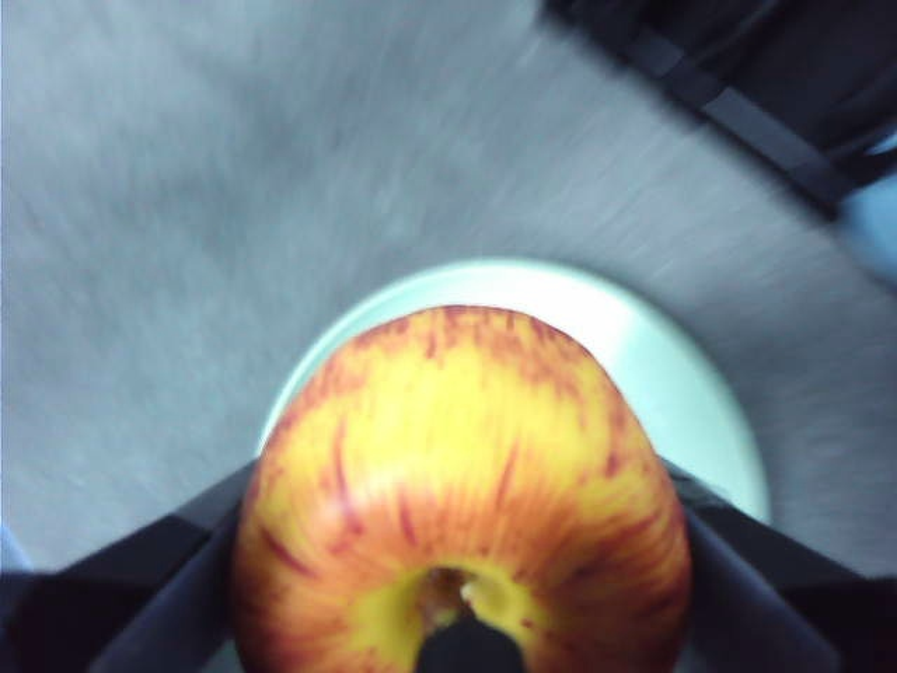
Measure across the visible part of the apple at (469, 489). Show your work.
Real size ≈ 6.5 cm
Opposite edges: (248, 489), (672, 489)
Apparent size = 672 - 248 = 424 px
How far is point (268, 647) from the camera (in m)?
0.09
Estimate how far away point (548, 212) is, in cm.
29.0
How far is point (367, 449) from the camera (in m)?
0.09
